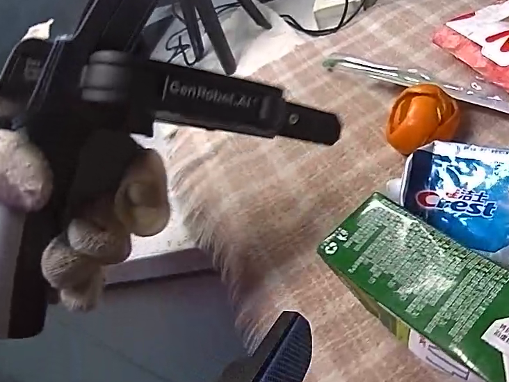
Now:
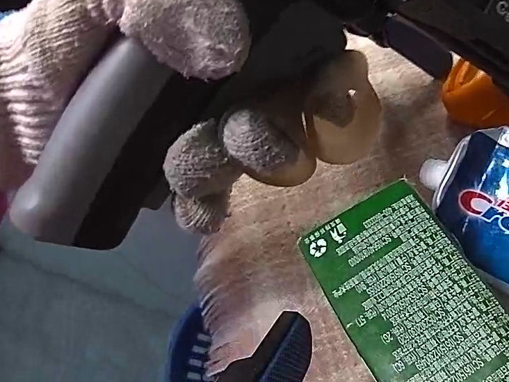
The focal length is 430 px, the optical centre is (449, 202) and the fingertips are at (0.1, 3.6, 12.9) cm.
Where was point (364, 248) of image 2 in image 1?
[361, 238]
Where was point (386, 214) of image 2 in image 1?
[371, 214]
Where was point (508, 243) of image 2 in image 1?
[459, 220]
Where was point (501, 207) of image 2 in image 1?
[447, 197]
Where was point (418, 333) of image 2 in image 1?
[410, 274]
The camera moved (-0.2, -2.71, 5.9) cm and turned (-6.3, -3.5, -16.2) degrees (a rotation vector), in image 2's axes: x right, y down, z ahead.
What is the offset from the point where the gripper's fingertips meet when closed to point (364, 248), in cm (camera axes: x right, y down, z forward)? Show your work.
Match in image 1: (361, 238)
Lens distortion: small
Corrected for the turn = (361, 238) rotated by (6.3, 3.5, 16.2) degrees = (388, 169)
Parallax in y = 169 - 248 = -79 px
Pixels from centre = 169 - 202 = -33 px
Depth = (focal length * move down - pixels from centre * move ahead) / parallax = (430 * (-2.71) - (-33) * 5.9) / (-79) = (-1165.3 - (-194.7)) / (-79) = -970.6 / (-79) = 12.3 cm
Right of the camera = (x - centre x) * depth / focal length = (364 - 449) * 12.3 / 430 = -2.4 cm
Down from the camera = (y - centre y) * depth / focal length = (248 - 202) * 12.3 / 430 = 1.3 cm
From the fingertips = (right, down, depth) - fingertips = (-2.4, 1.3, 12.3) - (0.1, 3.6, 12.9) = (-2.5, -2.3, -0.6) cm
Between the fingers? no
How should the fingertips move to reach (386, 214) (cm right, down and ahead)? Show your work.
Match in image 1: (371, 214)
Lens distortion: small
Corrected for the turn = (371, 214) rotated by (6.3, 3.5, 16.2) degrees = (404, 149)
Parallax in y = 149 - 214 = -65 px
Pixels from centre = 149 - 202 = -53 px
Depth = (focal length * move down - pixels from centre * move ahead) / parallax = (430 * (-2.71) - (-53) * 5.9) / (-65) = (-1165.3 - (-312.7)) / (-65) = -852.6 / (-65) = 13.1 cm
Right of the camera = (x - centre x) * depth / focal length = (386 - 449) * 13.1 / 430 = -1.9 cm
Down from the camera = (y - centre y) * depth / focal length = (214 - 202) * 13.1 / 430 = 0.4 cm
From the fingertips = (right, down, depth) - fingertips = (-1.9, 0.4, 13.1) - (0.1, 3.6, 12.9) = (-2.0, -3.2, 0.2) cm
Between the fingers? no
